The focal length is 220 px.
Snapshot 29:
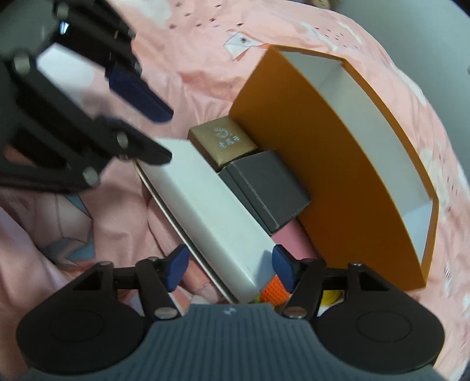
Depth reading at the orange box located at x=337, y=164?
~19.5cm
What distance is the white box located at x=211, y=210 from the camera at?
~17.2cm
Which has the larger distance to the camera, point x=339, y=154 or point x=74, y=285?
point x=339, y=154
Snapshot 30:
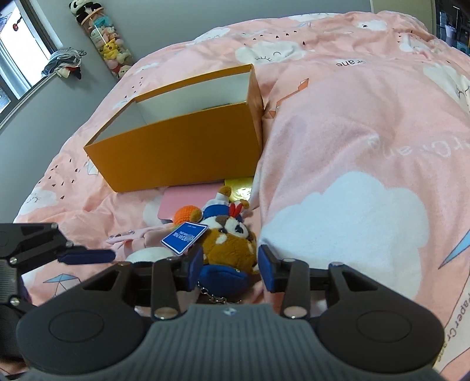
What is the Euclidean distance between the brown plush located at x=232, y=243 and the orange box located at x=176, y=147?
~16.4cm
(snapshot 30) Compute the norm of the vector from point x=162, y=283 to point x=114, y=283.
~2.2cm
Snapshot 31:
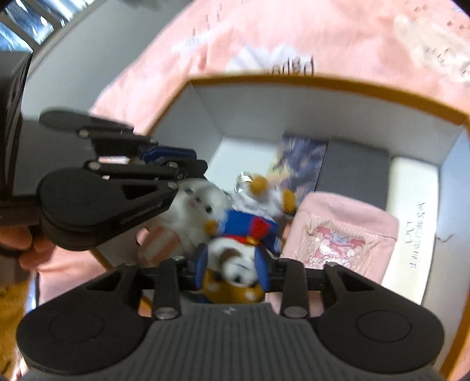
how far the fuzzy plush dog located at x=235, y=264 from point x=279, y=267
~3.9cm
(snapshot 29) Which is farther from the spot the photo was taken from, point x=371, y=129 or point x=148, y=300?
point x=371, y=129
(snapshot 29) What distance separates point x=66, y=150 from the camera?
~8.4cm
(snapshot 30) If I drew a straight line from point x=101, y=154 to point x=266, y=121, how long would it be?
~28.0cm
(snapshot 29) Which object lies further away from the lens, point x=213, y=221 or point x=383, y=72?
point x=383, y=72
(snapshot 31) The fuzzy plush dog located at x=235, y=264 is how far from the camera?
~13.3cm
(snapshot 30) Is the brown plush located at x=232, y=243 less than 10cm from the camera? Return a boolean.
false
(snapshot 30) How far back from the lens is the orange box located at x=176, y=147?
~28.2cm
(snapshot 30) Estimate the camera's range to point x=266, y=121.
~33.8cm
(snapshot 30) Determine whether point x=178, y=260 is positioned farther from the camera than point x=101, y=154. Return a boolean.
false
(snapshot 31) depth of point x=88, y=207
~9.7cm
